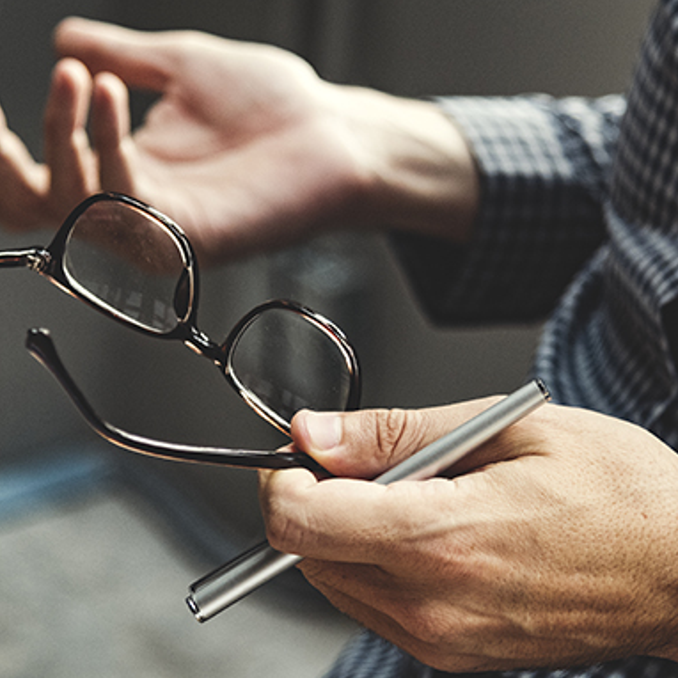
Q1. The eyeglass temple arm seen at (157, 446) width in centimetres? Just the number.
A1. 0.5

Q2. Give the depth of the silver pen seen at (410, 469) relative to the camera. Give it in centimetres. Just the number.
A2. 44.5

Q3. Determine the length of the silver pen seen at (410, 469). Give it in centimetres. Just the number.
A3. 12.8

